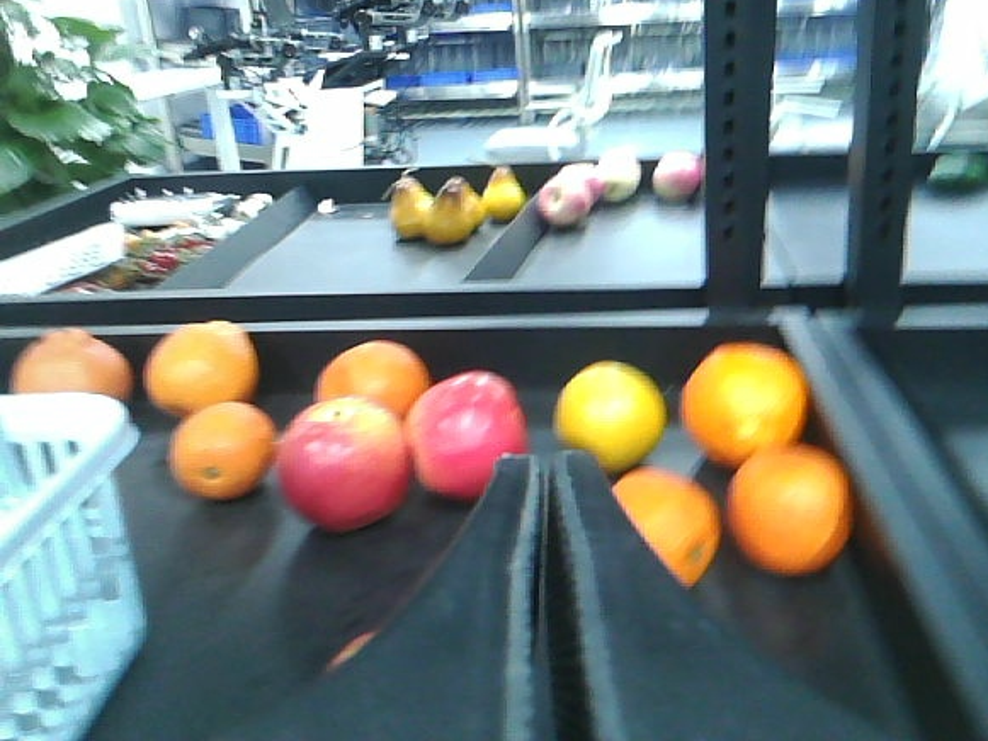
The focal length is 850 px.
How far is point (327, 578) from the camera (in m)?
0.569
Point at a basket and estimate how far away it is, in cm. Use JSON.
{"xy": [70, 588], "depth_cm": 42.6}
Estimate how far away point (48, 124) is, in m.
2.150
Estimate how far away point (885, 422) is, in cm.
59.2
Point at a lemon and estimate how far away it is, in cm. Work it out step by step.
Location: (609, 408)
Endpoints: (565, 384), (657, 441)
Apparent size = sqrt((657 - 565)^2 + (441 - 384)^2) = 108 px
Physical size: about 8.4 cm
Depth = focal length * physical size / apparent size = 850 * 8.4 / 108 = 66.1 cm
